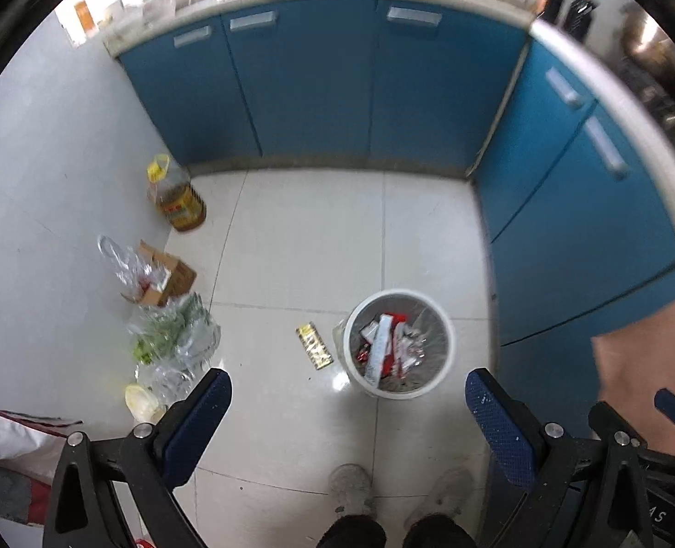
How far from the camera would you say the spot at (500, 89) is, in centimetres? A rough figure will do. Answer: roughly 60 centimetres
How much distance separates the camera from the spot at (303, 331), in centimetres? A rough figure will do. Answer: roughly 85 centimetres
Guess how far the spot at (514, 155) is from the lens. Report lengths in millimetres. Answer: roughly 634 millimetres
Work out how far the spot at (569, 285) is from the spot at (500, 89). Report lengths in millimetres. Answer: roughly 607 millimetres
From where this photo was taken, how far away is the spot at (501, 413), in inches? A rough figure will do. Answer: roughly 3 inches
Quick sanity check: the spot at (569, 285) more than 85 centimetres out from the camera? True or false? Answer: false
